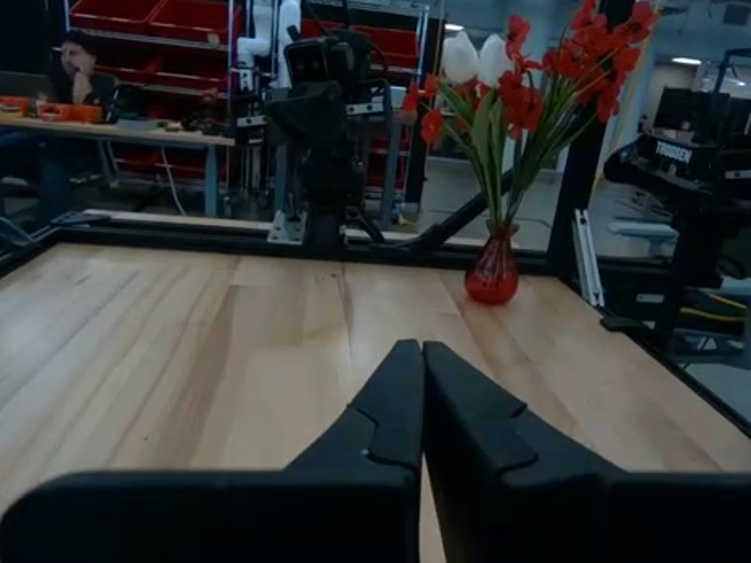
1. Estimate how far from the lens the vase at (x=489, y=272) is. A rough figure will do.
roughly 66 centimetres
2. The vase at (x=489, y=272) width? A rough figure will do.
roughly 5 centimetres
